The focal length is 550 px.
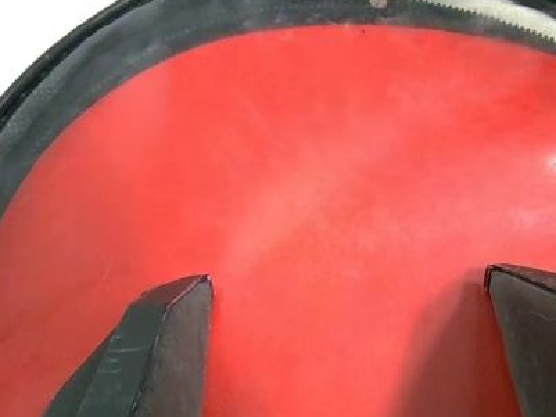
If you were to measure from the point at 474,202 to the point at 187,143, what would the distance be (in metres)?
0.064

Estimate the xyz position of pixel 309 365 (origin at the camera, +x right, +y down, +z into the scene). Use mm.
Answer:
(6, 29, 100)

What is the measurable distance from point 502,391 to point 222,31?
103mm

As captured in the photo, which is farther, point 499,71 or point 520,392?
point 499,71

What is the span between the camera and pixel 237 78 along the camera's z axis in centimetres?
13.1

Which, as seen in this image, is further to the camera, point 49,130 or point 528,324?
point 49,130

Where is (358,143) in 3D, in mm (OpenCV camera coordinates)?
(18, -14, 122)

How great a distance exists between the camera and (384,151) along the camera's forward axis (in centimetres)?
12.1

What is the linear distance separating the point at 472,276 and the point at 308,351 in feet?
0.119

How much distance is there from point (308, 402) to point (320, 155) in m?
0.052

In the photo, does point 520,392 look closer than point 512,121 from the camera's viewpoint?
Yes

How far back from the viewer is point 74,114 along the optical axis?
0.407ft

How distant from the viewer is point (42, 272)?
0.355 ft

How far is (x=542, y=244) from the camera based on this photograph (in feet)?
0.359

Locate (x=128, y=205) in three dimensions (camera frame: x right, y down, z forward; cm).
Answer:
(-3.1, 0.0, 11.5)

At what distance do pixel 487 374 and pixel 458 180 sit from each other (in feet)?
0.136

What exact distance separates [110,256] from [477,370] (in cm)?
7.4

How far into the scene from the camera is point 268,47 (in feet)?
0.443

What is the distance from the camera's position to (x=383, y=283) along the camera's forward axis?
108 mm

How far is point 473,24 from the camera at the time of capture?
0.136 meters

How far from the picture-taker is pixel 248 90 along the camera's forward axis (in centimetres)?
12.9
